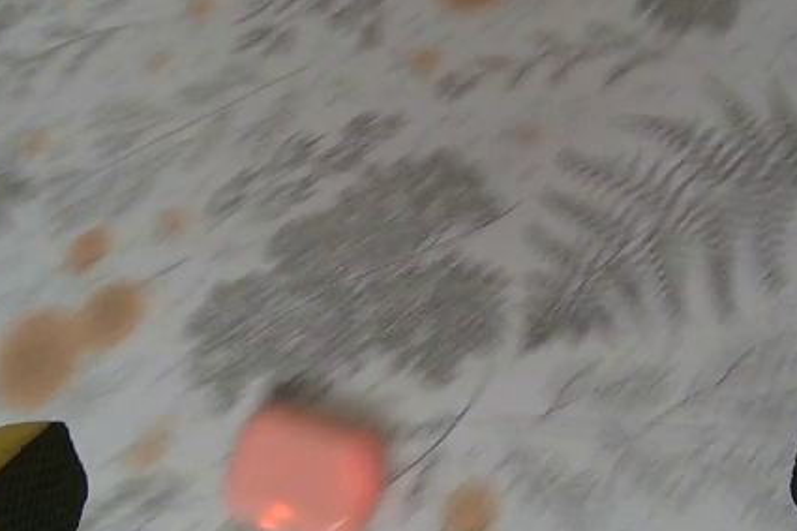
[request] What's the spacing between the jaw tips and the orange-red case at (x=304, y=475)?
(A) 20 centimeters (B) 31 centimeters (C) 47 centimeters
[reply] A
